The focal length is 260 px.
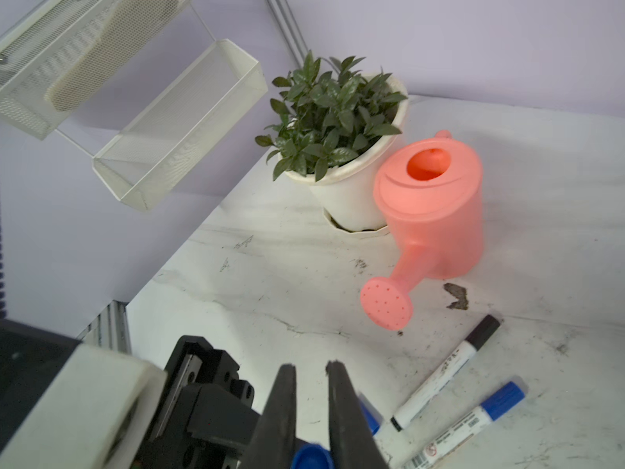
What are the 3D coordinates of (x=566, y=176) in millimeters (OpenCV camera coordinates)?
(288, -62, 299)

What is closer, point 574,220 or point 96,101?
point 574,220

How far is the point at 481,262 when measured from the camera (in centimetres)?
29.8

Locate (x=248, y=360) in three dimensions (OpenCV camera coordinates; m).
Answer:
(-0.092, 0.169, 0.380)

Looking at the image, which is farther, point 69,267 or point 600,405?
point 69,267

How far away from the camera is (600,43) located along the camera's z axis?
273 millimetres

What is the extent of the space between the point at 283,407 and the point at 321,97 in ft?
0.746

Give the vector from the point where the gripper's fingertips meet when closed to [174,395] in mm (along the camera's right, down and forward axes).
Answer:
(-68, 29, 40)

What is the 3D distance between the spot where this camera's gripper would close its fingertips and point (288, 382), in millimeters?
15

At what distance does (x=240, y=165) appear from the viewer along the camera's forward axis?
2.225 ft

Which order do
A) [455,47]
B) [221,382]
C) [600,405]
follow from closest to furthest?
[221,382], [600,405], [455,47]

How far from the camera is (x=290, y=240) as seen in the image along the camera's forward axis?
0.460m

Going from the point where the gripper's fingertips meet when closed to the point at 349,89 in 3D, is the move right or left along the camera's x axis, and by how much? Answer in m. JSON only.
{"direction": "right", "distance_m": 0.035}

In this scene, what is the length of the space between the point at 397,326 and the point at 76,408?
192 mm

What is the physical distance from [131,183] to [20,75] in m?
0.231

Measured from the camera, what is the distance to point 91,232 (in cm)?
55.0

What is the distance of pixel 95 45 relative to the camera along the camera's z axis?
0.340 m

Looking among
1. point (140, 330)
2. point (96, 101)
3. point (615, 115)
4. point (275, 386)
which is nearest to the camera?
point (275, 386)

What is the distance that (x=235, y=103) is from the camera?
470mm

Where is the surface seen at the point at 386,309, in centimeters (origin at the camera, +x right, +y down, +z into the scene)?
(5.8, 5.4, 20.8)

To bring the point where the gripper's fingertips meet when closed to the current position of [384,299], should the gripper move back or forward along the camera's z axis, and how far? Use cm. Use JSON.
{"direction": "forward", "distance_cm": 11.1}

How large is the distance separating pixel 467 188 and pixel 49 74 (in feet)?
1.644

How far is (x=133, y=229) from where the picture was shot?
0.593 metres

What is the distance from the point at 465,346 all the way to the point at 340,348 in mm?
136

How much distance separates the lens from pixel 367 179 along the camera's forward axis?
28.7cm

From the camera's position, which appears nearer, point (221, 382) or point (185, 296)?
point (221, 382)
